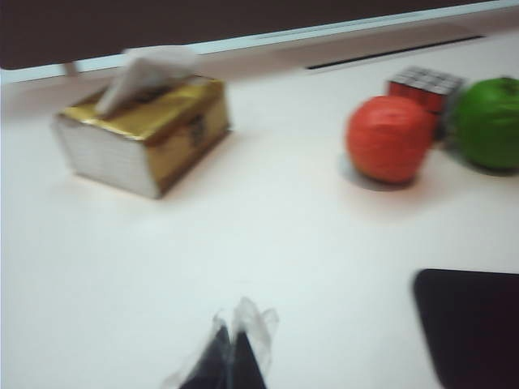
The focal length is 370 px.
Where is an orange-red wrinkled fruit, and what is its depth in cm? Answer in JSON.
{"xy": [390, 130], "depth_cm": 28.9}
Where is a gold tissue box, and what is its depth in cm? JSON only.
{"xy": [138, 149], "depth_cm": 28.7}
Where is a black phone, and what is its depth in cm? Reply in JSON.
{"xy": [467, 308], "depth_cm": 22.0}
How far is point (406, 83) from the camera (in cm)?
36.2
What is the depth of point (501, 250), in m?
0.27
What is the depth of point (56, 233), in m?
0.29
